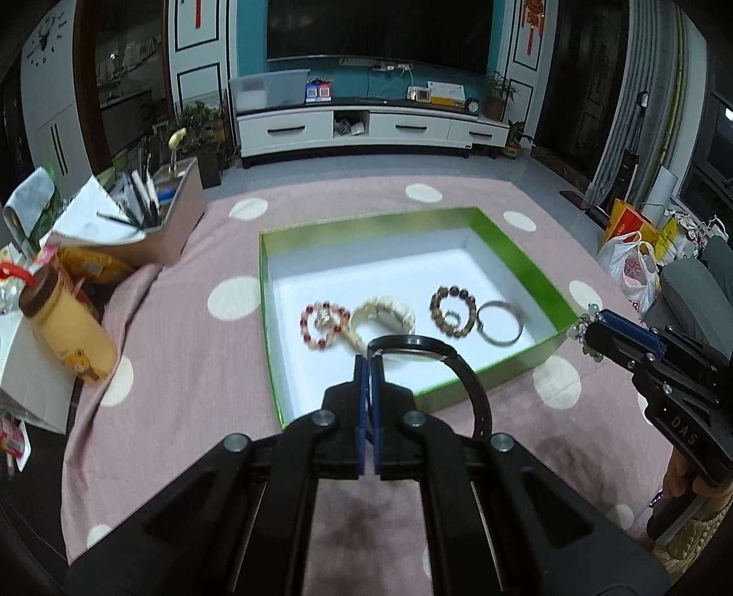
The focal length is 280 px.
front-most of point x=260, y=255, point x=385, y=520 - point x=385, y=520
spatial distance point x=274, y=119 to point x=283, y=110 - 3.1 inches
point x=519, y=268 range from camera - 11.5 inches
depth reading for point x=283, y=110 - 55.0 inches
